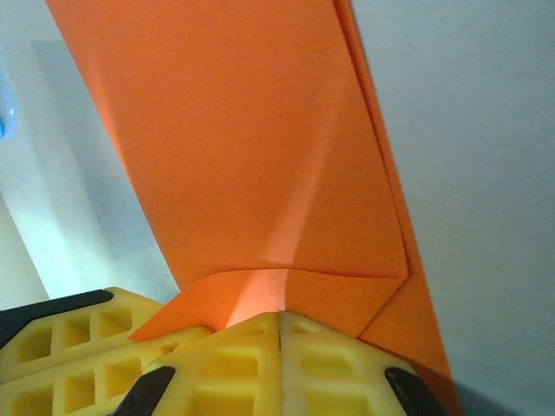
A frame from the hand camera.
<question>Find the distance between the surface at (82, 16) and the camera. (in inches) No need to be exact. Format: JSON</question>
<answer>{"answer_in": 4}</answer>
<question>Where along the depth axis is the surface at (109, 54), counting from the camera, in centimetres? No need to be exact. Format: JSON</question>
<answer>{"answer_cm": 11}</answer>
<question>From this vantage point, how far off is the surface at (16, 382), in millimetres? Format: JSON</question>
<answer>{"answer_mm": 94}</answer>
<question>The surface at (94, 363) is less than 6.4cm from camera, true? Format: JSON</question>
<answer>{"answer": false}</answer>
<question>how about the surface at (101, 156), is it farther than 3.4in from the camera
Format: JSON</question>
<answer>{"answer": true}</answer>
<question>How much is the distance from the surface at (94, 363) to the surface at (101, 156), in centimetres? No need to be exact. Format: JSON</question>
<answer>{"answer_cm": 9}</answer>
